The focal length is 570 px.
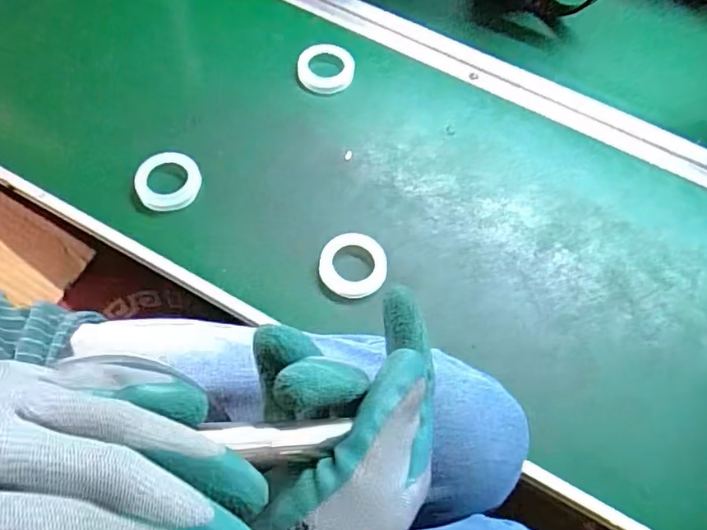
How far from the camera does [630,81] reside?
0.622 metres

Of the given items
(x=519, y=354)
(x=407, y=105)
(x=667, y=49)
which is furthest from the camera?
(x=667, y=49)

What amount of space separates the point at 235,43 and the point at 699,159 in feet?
1.663

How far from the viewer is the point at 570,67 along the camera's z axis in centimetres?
62.9

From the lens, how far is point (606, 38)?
637mm

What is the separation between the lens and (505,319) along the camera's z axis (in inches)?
19.32

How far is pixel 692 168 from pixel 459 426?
16.81 inches

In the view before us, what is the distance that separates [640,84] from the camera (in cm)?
62.2

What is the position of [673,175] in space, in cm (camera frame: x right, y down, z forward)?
(32.3, -9.0, 57.2)

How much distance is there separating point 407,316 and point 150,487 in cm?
15.7

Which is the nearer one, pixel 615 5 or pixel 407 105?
pixel 407 105

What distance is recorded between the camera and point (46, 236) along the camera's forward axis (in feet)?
1.829

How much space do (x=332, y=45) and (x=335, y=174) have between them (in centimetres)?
14.7

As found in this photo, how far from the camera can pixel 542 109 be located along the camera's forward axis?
0.598 m

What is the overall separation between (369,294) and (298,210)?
0.114 metres

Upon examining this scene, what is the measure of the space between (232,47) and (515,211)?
358 millimetres

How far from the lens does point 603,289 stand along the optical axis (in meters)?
0.506

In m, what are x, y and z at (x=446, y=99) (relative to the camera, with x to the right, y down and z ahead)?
(0.097, -0.172, 0.590)

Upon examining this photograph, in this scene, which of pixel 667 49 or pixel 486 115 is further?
pixel 667 49

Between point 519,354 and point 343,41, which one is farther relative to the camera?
point 343,41

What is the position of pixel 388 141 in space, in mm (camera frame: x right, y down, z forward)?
(34, -120, 555)

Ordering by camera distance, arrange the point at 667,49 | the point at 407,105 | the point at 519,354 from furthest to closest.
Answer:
1. the point at 667,49
2. the point at 407,105
3. the point at 519,354

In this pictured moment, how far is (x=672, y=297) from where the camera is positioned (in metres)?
0.504
